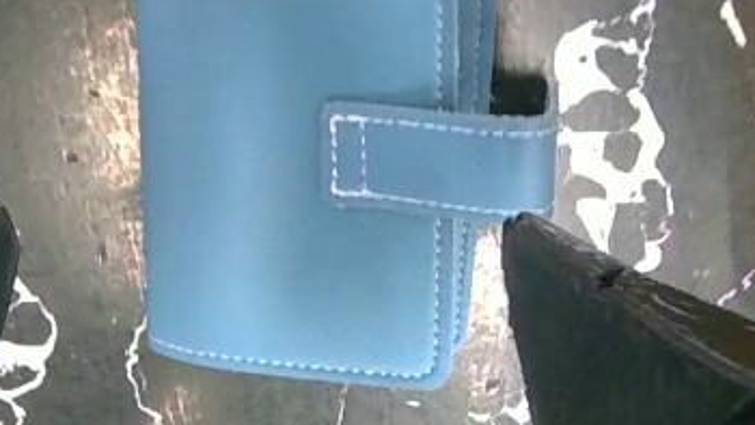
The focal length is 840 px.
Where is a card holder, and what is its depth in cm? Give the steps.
Pixel: (307, 171)
Edge pixels: (140, 153), (558, 135)
Size in the image = sqrt((558 - 140)^2 + (153 - 135)^2) = 418 px
Physical size: about 9.1 cm
Distance from the camera = focal length * physical size / size in the image = 840 * 9.1 / 418 = 18.3 cm
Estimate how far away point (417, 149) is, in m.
0.169
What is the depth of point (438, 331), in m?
0.182
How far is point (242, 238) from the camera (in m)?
0.187
